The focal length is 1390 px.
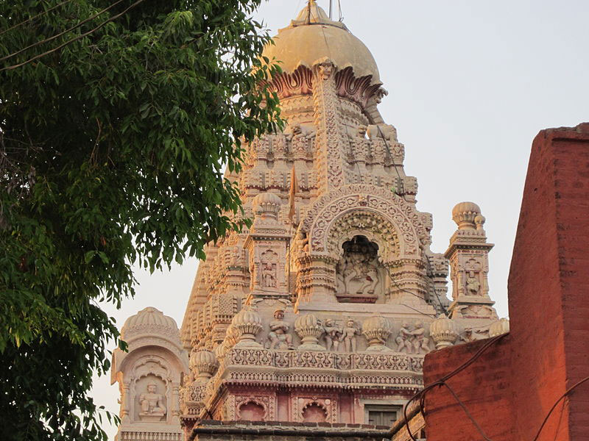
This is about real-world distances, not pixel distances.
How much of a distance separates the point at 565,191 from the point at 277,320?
72.7 feet

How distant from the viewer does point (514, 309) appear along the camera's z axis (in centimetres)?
1404

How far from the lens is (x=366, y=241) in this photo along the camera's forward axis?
39.6 metres

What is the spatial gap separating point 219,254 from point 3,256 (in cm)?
2925

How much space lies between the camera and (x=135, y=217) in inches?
641

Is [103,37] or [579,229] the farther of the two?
[103,37]

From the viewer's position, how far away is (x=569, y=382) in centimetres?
1238

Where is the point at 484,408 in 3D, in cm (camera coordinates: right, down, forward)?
(195, 194, 1428)

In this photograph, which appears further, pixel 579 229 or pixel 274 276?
pixel 274 276

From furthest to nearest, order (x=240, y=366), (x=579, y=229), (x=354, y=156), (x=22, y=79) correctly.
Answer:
(x=354, y=156) → (x=240, y=366) → (x=22, y=79) → (x=579, y=229)

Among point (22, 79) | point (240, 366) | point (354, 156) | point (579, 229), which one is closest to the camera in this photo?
point (579, 229)

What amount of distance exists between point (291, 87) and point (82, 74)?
32.5m

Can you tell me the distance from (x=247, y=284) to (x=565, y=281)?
29.5 m

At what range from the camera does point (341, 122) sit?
4541 centimetres

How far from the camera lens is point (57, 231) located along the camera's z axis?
53.5 feet

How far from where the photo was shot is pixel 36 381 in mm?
16609

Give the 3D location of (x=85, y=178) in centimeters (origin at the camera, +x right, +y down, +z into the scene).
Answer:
(-239, -48, 1584)

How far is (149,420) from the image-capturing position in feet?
95.8

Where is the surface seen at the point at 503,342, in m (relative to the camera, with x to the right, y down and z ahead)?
(2.14, 1.26, 14.25)

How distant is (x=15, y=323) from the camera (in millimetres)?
14672

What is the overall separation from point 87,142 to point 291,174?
28.5 meters

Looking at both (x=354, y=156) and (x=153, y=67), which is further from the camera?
(x=354, y=156)

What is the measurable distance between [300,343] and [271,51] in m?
16.9
